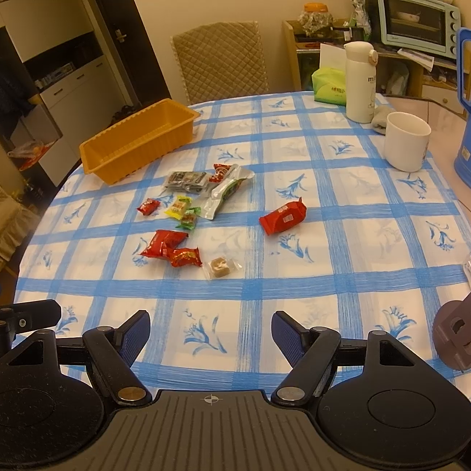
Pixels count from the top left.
If I'm facing the camera, should I look to my right or left of the red pouch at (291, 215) to find the white cup?
left
Which way, left or right in the image, would the white cup be shoved if the red pouch were pushed straight into it?
right
If the photo is rotated 90 degrees clockwise, which ends up farther left: the red pouch or the white cup?
the red pouch
